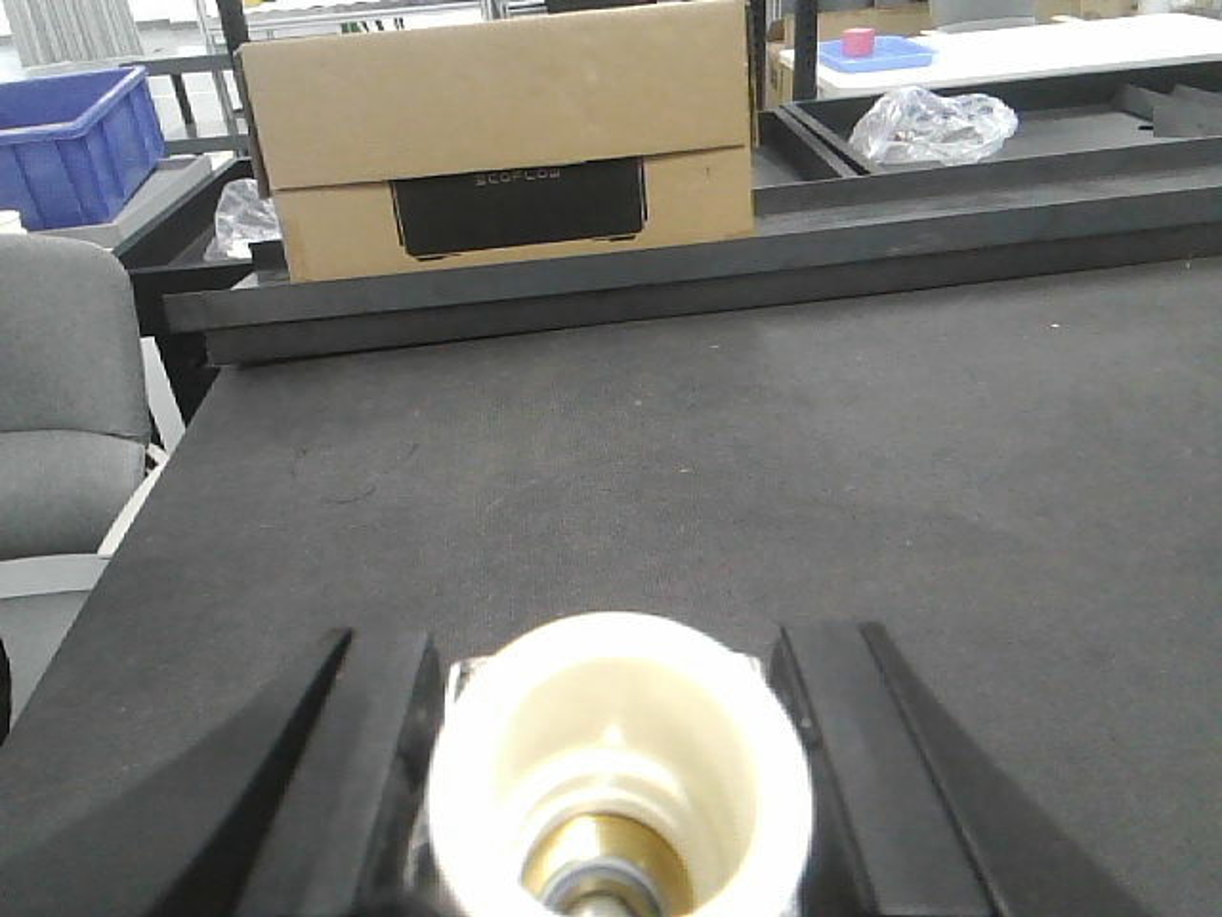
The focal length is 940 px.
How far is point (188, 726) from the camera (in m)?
0.532
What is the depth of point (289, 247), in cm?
90.1
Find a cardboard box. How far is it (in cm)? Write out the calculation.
Location: (499, 136)
Edges: (264, 164), (751, 117)
Apparent size = √((751 − 264)² + (164 − 117)²) = 489 px
Physical size ≈ 45.4 cm
Distance = focal length × physical size ÷ apparent size = 940 × 45.4 ÷ 489 = 87.3 cm
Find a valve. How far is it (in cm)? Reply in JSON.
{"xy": [621, 755], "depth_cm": 10.1}
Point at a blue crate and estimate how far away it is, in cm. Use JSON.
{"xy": [75, 136], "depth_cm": 135.9}
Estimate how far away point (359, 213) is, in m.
0.895
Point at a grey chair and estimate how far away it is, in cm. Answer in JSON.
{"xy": [67, 381], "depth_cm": 112.3}
